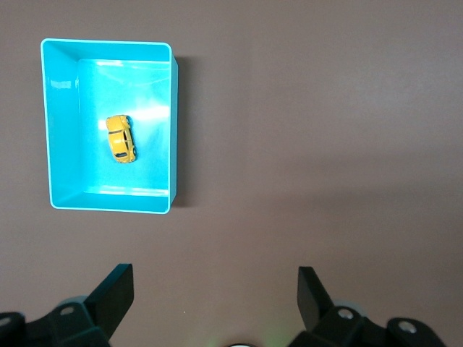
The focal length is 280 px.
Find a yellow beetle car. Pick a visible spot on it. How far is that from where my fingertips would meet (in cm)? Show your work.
Where the fingertips would meet: pixel (216, 282), depth ~ 16.4 cm
Yellow beetle car: pixel (121, 139), depth ~ 59.5 cm
Forward = object depth - fingertip depth = 59.5 - 16.4 = 43.1 cm
Right of the fingertips ~ -22.9 cm
Down from the fingertips ~ -14.0 cm
Distance = sqrt(forward**2 + right**2 + down**2) = sqrt(43.1**2 + (-22.9)**2 + (-14.0)**2) = 50.8 cm
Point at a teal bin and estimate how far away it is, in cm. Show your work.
Position in the image: (111, 203)
Edge pixels: (108, 41), (108, 210)
Size in the image = 210 - 41 = 169 px
Actual size ~ 32.5 cm
Depth = focal length * actual size / size in the image = 280 * 32.5 / 169 = 53.8 cm
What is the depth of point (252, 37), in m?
0.593
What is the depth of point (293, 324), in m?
0.696
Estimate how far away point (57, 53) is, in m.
0.543
